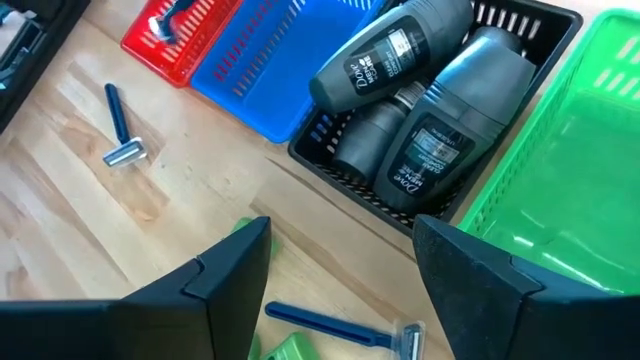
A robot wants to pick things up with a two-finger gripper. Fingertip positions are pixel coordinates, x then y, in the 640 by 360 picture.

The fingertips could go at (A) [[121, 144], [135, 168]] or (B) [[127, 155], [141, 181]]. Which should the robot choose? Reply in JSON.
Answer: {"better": "A", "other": "finger_hits_object"}

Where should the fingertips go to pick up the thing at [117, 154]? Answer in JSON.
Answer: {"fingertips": [[106, 170], [150, 140]]}

